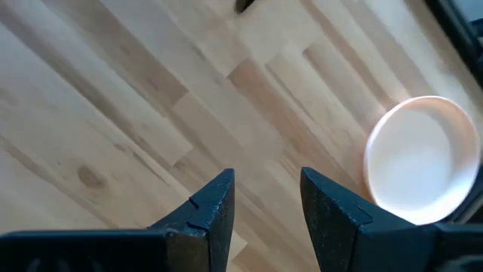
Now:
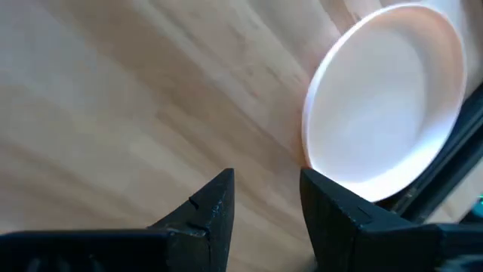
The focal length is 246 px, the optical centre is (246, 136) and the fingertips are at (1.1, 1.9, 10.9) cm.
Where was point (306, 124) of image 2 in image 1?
[367, 164]
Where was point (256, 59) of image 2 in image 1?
[337, 124]
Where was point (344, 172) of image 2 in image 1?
[398, 201]
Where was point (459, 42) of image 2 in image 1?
[472, 123]
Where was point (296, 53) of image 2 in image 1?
[360, 122]
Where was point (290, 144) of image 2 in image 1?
[356, 178]
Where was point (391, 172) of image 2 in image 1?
[432, 206]
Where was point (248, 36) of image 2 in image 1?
[333, 112]
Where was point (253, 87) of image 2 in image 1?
[335, 140]
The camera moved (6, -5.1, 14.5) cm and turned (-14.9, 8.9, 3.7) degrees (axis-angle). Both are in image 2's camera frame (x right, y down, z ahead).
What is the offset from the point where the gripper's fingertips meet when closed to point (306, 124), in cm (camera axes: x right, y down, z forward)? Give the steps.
In image 1: (367, 164)
Lens distortion: small
Without the rotation = (367, 164) rotated by (14.9, -8.9, -3.7) degrees = (323, 94)
Disparity in y = 94 − 124 = -30 px
Pixels from centre = 94 − 136 = -42 px
Depth = (focal length × move down − pixels from centre × move ahead) ÷ disparity = (246 × (-5.1) − (-42) × 14.5) ÷ (-30) = (-1254.6 − (-609)) ÷ (-30) = -645.6 ÷ (-30) = 21.5 cm
Right of the camera = (x − centre x) × depth ÷ focal length = (306 − 246) × 21.5 ÷ 246 = 5.2 cm
Down from the camera = (y − centre y) × depth ÷ focal length = (124 − 136) × 21.5 ÷ 246 = -1.0 cm
From the fingertips = (right, down, depth) − fingertips = (5.2, -1.0, 21.5) − (1.1, 1.9, 10.9) = (4.1, -2.9, 10.6) cm
Is that point where the fingertips would close? no
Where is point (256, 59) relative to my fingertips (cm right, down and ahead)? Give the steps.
In image 1: (337, 124)
Lens distortion: small
Without the rotation = (337, 124) rotated by (14.9, -8.9, -3.7) degrees = (296, 55)
Disparity in x = 296 − 256 = 40 px
Pixels from centre = 296 − 246 = 50 px
Depth = (focal length × move right − pixels from centre × move ahead) ÷ disparity = (246 × 6 − 50 × 14.5) ÷ 40 = (1476 − 725) ÷ 40 = 751 ÷ 40 = 18.8 cm
Right of the camera = (x − centre x) × depth ÷ focal length = (256 − 246) × 18.8 ÷ 246 = 0.8 cm
Down from the camera = (y − centre y) × depth ÷ focal length = (59 − 136) × 18.8 ÷ 246 = -5.9 cm
From the fingertips = (right, down, depth) − fingertips = (0.8, -5.9, 18.8) − (1.1, 1.9, 10.9) = (-0.3, -7.8, 7.9) cm
Is that point where the fingertips would close? no
